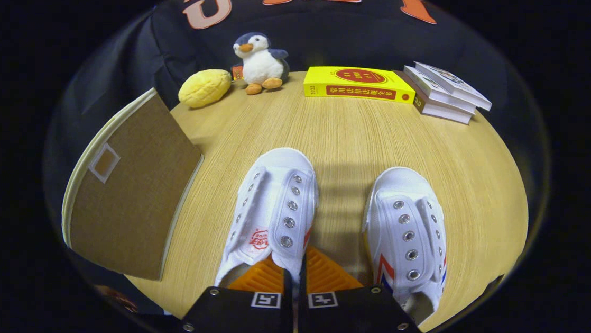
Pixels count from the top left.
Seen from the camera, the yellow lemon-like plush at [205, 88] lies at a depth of 387 mm.
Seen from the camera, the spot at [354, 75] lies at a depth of 360 mm.
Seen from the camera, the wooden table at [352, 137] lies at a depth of 253 mm.
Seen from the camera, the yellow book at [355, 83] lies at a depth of 323 mm.
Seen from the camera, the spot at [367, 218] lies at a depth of 146 mm.
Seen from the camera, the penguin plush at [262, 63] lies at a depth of 374 mm.
